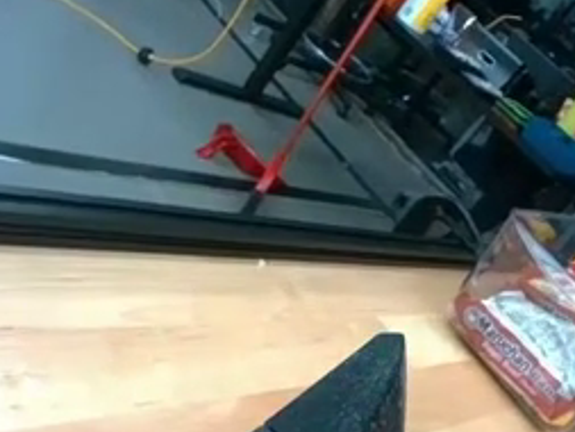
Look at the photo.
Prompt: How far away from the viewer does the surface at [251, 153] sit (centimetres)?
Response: 252.8 centimetres.

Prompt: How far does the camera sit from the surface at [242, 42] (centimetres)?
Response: 351.2 centimetres.

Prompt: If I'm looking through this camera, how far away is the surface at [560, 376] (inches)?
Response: 19.9 inches.

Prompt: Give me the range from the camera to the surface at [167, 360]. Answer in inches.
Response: 14.3 inches.

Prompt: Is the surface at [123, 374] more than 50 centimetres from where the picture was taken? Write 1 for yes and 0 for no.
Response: 0

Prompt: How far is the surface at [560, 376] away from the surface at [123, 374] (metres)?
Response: 0.315 metres.

